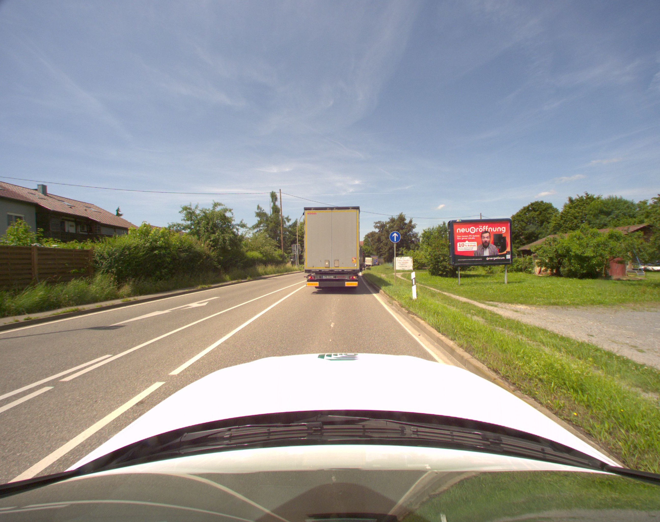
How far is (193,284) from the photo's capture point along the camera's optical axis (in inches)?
582

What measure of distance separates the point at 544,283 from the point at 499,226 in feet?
13.7

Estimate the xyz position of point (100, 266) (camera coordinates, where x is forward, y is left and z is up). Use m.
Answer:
(10.34, 9.82, -0.31)

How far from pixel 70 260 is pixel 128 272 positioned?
1.95 metres

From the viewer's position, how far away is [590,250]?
51.4 feet

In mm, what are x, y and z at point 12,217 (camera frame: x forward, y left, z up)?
(22339, 29112, 3789)

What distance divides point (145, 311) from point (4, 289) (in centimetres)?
412

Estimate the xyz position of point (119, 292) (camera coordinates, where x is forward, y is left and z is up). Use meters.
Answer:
(10.19, 8.90, -1.36)

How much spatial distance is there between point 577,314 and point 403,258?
25963 millimetres

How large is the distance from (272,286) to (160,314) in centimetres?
816

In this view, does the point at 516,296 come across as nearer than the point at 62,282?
No

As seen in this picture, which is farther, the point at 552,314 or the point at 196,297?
the point at 196,297

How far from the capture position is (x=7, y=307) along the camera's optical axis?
6878 millimetres

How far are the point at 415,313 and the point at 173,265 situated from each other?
13396 mm

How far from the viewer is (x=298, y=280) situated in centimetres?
1994

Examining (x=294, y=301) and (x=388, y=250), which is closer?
(x=294, y=301)

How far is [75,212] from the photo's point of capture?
27057 mm

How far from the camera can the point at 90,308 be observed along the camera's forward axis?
7774 millimetres

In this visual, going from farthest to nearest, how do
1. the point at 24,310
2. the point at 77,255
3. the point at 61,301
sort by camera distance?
the point at 77,255, the point at 61,301, the point at 24,310

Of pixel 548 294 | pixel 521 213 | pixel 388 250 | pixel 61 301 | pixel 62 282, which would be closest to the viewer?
pixel 61 301

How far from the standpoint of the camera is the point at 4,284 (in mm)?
7476

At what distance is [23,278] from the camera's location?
7.96 metres

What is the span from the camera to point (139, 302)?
9.37 m
